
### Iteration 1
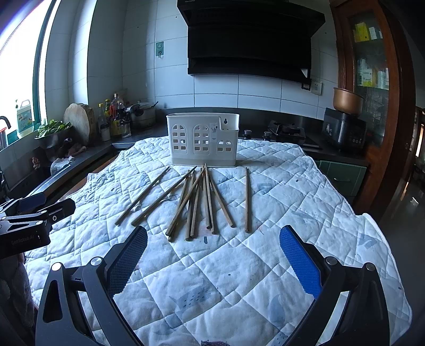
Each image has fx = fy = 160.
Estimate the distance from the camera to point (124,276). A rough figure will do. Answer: 3 inches
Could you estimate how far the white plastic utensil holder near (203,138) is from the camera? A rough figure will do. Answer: 16 inches

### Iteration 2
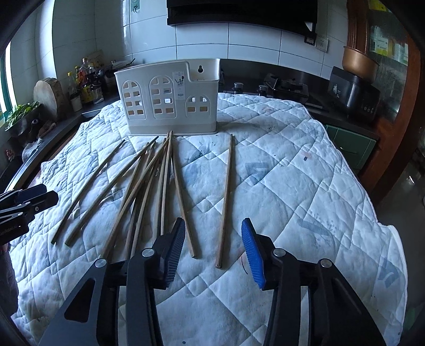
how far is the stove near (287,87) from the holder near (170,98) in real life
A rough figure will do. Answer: 27 inches
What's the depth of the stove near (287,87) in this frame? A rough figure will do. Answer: 26 inches
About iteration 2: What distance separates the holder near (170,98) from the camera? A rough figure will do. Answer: 10 inches
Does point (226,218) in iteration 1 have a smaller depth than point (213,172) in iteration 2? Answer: no

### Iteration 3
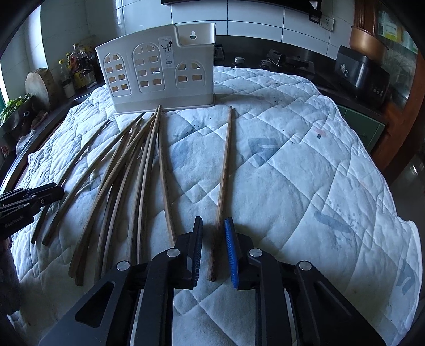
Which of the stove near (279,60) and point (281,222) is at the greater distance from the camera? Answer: the stove near (279,60)
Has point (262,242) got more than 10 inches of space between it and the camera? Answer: no

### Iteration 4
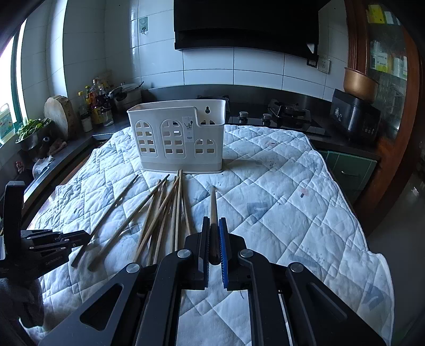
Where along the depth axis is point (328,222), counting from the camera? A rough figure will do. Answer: 9 inches
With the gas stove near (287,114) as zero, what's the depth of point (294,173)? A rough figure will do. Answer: -15 inches
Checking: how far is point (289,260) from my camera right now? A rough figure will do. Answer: 7 inches

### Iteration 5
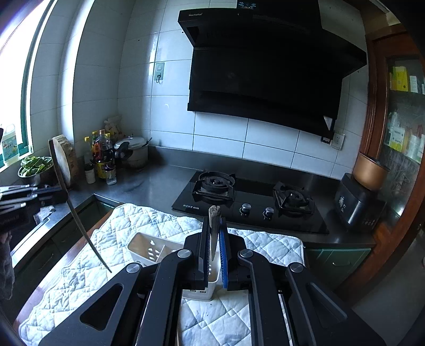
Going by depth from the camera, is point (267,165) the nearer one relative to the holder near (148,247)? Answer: no
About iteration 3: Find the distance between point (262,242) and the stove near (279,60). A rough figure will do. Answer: 30 inches
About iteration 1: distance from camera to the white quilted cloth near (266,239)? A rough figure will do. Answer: 9 inches

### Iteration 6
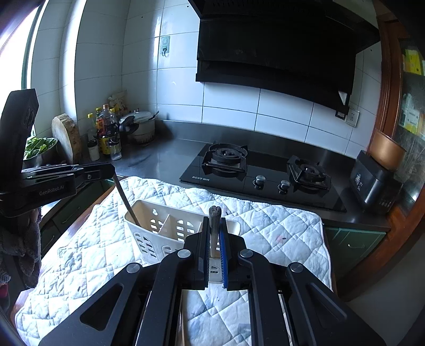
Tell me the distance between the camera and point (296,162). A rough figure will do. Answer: 30 inches
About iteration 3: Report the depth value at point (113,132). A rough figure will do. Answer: 9 inches
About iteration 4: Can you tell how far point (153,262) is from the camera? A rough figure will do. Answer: 7 inches
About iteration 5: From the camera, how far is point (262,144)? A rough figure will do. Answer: 37 inches
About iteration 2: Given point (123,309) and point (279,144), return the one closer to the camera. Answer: point (123,309)
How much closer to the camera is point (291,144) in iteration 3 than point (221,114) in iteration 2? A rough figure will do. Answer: 7 inches
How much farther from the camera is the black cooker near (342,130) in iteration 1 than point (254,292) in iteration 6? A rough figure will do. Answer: 24 inches
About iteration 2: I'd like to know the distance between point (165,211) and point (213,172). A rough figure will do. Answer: 3 inches
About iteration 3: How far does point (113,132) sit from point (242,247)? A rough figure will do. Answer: 10 inches
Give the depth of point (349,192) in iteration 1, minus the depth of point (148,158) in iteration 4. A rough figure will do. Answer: 16 inches
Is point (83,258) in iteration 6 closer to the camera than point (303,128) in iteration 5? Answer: yes
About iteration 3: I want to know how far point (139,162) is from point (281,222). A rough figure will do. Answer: 6 inches
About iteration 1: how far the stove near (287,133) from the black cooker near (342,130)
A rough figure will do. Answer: 14 inches
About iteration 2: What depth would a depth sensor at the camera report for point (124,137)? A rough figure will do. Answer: 12 inches
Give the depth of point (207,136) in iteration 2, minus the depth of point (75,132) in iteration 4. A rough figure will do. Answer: -15 inches
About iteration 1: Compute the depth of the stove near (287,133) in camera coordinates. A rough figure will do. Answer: 34 inches
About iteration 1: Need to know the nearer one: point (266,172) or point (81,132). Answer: point (266,172)
